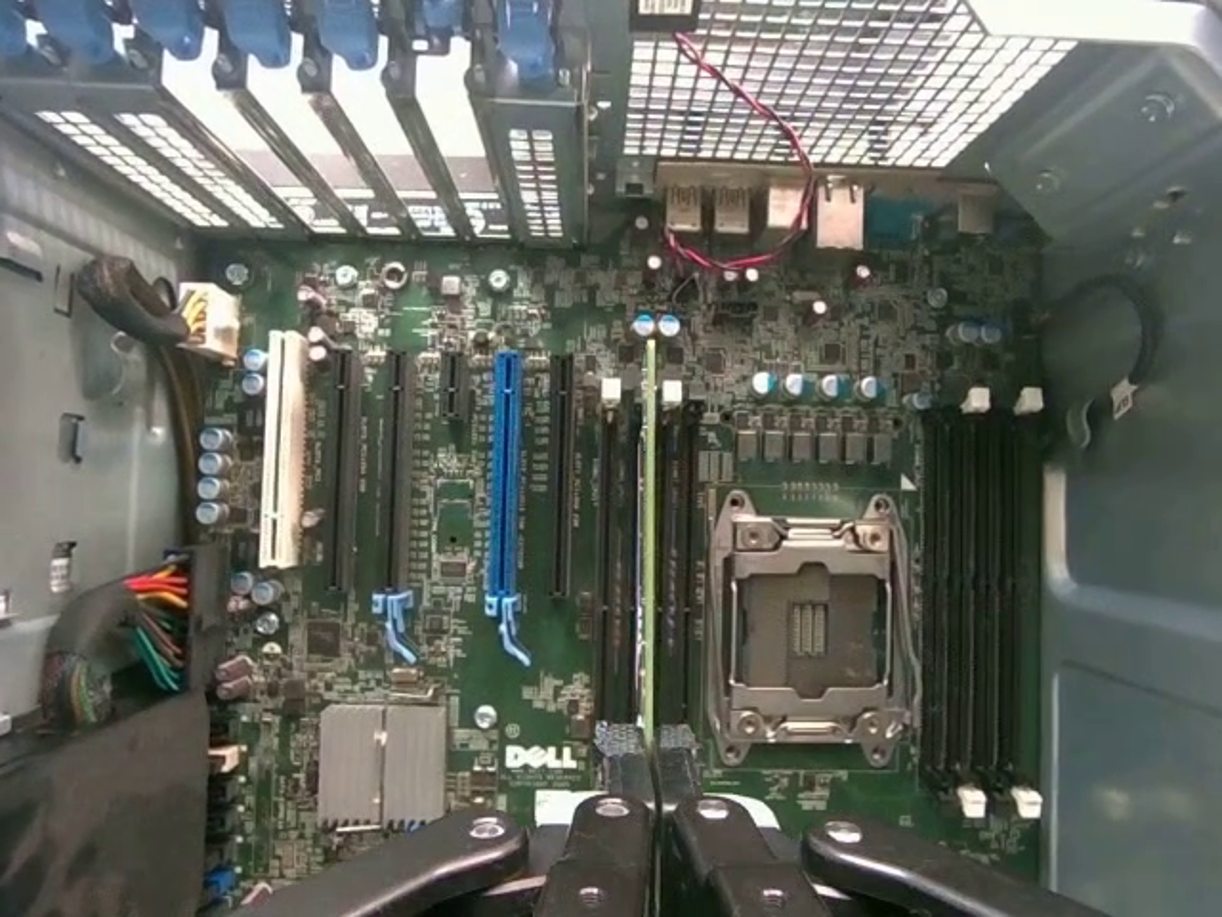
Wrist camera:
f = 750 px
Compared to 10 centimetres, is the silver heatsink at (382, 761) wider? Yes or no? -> No
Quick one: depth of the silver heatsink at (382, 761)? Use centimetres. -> 27.2 centimetres
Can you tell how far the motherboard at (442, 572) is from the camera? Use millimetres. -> 282 millimetres
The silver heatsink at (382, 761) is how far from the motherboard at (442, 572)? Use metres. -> 0.071 metres
